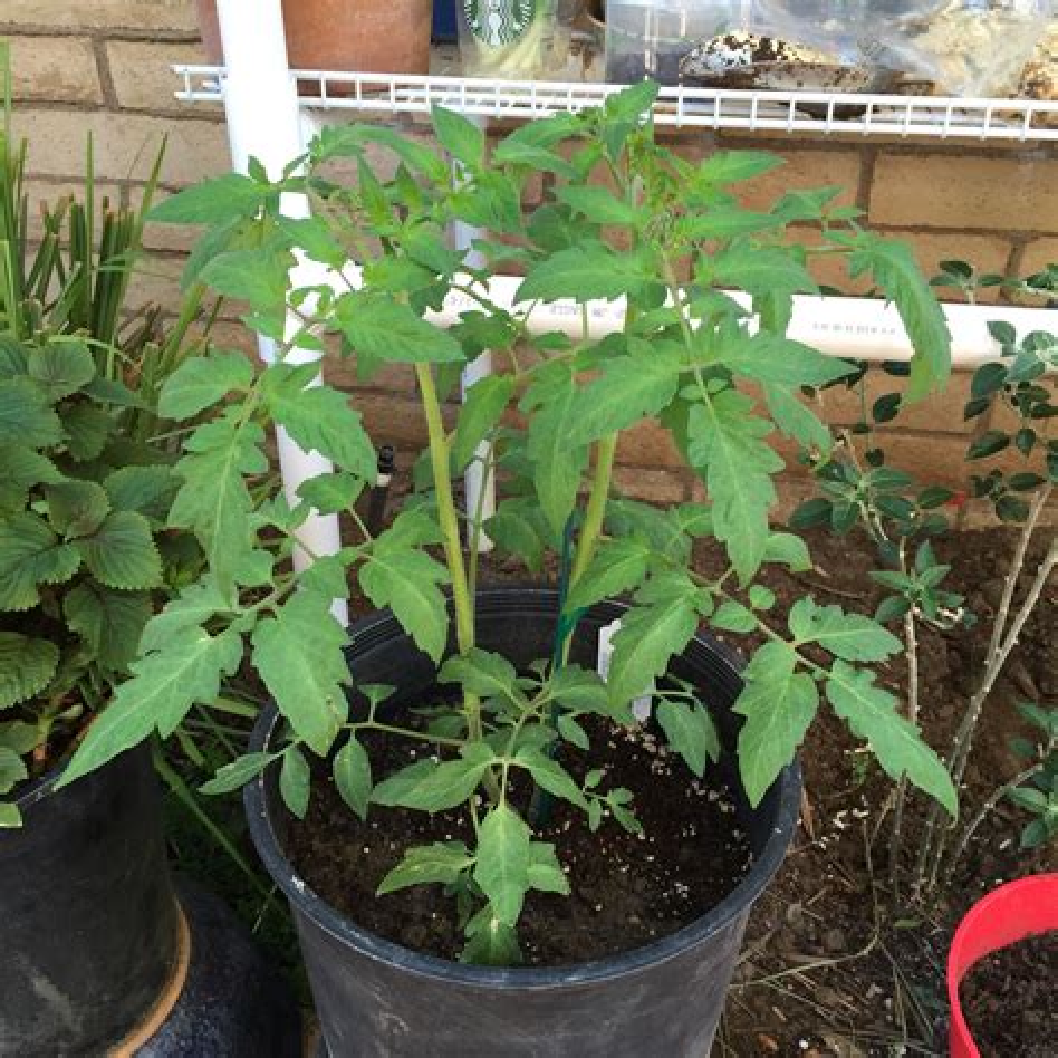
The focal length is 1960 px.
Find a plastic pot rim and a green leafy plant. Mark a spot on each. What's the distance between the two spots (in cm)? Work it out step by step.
Plastic pot rim: at (512, 972), depth ≈ 112.0 cm
Green leafy plant: at (534, 460), depth ≈ 113.9 cm
Difference in the image plane ≈ 29.3 cm
Depth difference = 113.9 - 112.0 = 1.9 cm
Straight-line distance = √(difference in the image plane² + depth difference²) = √(29.3² + 1.9²) = 29.4 cm
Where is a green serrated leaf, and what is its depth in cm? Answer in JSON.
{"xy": [735, 474], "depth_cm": 99.1}
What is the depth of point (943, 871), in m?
1.586
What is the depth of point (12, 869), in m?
1.230
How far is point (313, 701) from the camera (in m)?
1.050
